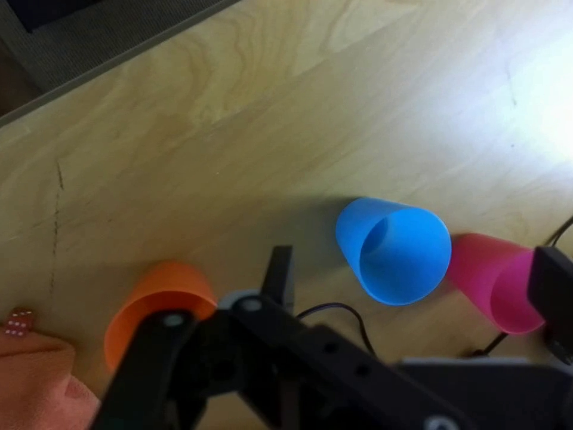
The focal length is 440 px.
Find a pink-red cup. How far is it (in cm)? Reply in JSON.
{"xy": [489, 266], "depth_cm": 36.7}
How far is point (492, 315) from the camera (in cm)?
36.4
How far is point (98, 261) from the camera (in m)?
0.337
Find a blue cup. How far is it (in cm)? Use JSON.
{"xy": [394, 239], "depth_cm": 40.1}
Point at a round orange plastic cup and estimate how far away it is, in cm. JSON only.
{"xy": [173, 287], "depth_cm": 29.2}
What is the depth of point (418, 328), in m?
0.449
